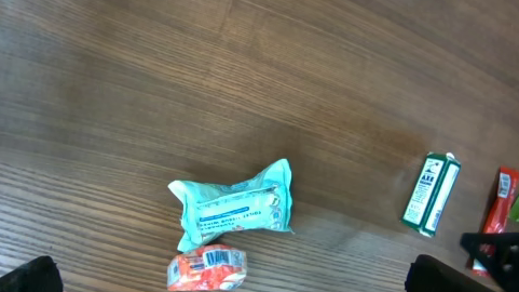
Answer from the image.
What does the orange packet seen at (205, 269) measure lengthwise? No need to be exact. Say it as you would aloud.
Seventy-three millimetres.
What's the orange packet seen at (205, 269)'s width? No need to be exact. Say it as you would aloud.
Forty millimetres.
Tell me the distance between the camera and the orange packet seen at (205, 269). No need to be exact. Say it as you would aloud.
Three hundred twenty-eight millimetres.
